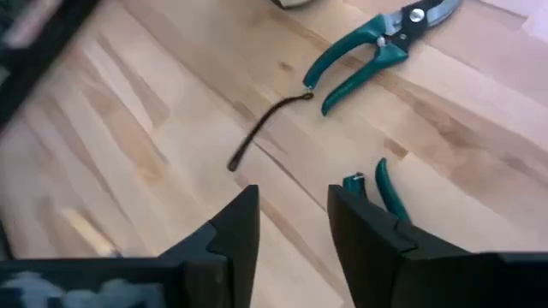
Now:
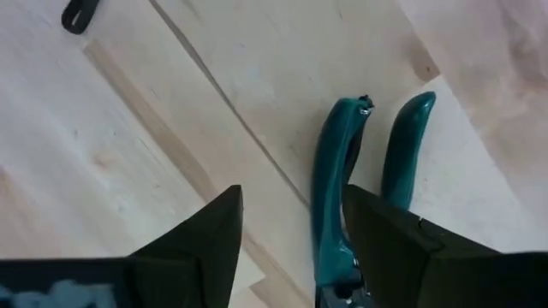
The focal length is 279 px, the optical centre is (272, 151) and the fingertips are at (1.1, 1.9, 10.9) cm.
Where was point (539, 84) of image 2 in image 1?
[465, 145]
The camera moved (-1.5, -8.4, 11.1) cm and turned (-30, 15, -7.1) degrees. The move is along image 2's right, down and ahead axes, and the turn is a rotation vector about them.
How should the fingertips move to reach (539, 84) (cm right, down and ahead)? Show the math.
Match in image 1: (465, 145)
Lens distortion: small
Without the rotation = (465, 145) rotated by (30, -15, 7.1) degrees = (396, 16)
Shift in x = 396 - 539 = -143 px
Pixels from centre = 396 - 272 = 124 px
Depth = (focal length * move right - pixels from centre * move ahead) / shift = (279 * (-1.5) - 124 * 11.1) / (-143) = (-418.5 - 1376.4) / (-143) = -1794.9 / (-143) = 12.6 cm
Right of the camera ~ 12.2 cm
Down from the camera ~ -3.1 cm
From the fingertips = (right, down, depth) - fingertips = (12.2, -3.1, 12.6) - (1.1, 1.9, 10.9) = (11.1, -5.0, 1.7) cm
Is that point where the fingertips would close? no
